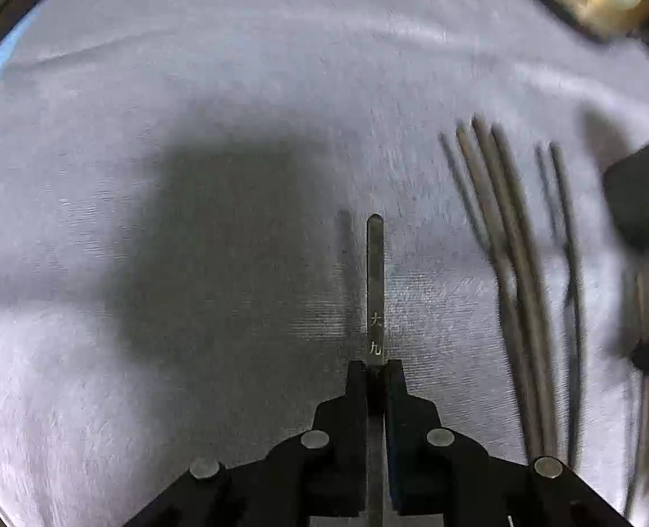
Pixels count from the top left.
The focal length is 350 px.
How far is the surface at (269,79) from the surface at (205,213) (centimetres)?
Straight line: 7.2cm.
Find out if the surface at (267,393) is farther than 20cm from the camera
no
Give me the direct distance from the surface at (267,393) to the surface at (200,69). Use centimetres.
Straight line: 14.7cm.
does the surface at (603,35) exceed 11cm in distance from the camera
yes
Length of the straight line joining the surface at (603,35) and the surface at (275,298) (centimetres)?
Approximately 38.1cm.
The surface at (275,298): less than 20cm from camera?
yes
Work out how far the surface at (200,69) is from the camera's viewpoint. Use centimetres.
Roughly 14.4cm.
